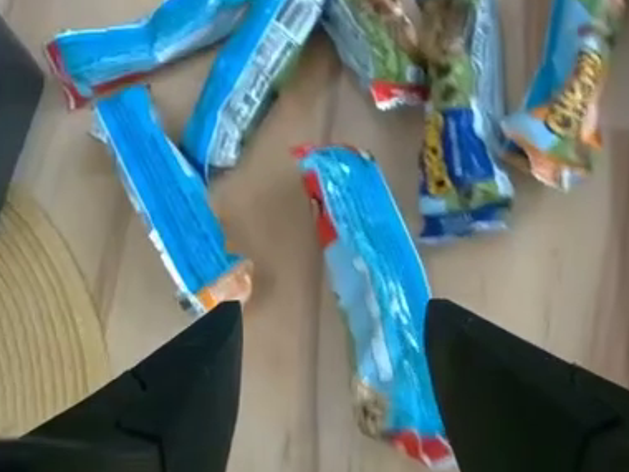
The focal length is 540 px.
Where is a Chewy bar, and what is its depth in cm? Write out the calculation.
Pixel: (209, 272)
Edges: (142, 216), (204, 184)
Apparent size = sqrt((204 - 142)^2 + (216 - 184)^2) = 70 px
Actual size ≈ 2.9 cm
Distance = focal length * actual size / apparent size = 540 * 2.9 / 70 = 22.4 cm
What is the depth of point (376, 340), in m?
0.186
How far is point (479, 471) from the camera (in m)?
0.084
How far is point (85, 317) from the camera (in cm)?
24.4
